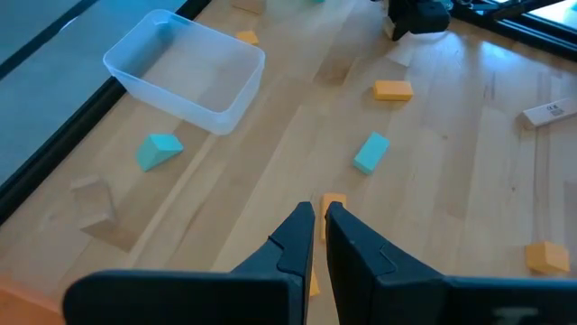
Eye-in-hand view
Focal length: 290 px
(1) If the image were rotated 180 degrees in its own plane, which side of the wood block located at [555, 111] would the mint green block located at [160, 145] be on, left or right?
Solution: Right.
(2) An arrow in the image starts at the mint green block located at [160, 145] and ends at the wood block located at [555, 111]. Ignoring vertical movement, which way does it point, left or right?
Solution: Right.
